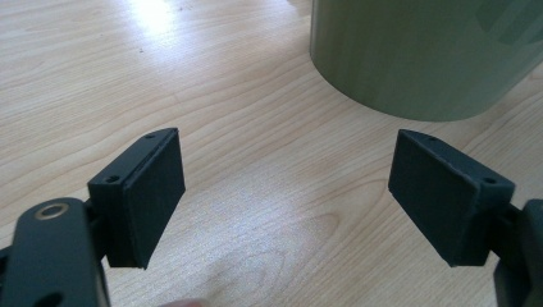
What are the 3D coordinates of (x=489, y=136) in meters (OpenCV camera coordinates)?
(0.152, -0.012, 0.192)

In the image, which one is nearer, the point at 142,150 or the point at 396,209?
the point at 142,150

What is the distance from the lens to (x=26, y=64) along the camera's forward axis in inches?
8.93

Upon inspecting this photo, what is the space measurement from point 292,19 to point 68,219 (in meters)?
0.27

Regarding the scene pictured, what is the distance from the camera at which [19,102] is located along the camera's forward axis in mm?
200

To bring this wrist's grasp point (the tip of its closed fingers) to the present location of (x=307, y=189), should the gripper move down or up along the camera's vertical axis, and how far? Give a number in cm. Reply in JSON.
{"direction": "down", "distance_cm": 2.6}

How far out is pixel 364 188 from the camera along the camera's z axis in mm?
165

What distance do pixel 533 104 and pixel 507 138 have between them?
52 mm

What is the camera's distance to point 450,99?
18.0cm

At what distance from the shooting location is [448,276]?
13.6cm

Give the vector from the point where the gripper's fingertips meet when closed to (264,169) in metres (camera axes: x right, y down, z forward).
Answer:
(-0.009, 0.014, 0.063)

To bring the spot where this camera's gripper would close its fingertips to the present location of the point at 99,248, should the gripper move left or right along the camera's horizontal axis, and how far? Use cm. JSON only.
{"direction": "left", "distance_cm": 4.8}

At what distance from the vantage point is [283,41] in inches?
10.06

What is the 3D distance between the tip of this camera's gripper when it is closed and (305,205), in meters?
0.06

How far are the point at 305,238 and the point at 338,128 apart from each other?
0.272 feet

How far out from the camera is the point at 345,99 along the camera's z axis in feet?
0.69

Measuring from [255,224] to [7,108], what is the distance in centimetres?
19.9

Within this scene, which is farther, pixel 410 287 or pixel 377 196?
pixel 377 196

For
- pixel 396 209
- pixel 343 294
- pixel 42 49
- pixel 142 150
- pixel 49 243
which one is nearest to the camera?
pixel 49 243

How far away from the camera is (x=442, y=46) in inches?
5.95

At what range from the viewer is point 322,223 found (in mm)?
151

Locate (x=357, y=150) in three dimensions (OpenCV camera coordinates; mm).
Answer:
(57, -2, 182)

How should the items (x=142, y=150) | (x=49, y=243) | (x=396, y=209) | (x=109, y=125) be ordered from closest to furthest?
(x=49, y=243)
(x=142, y=150)
(x=396, y=209)
(x=109, y=125)

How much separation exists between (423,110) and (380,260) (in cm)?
11.0

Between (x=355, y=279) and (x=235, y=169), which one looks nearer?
(x=355, y=279)

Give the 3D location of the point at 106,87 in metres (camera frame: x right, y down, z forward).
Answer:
(-0.126, -0.051, 0.212)

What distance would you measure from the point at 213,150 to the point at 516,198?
0.18m
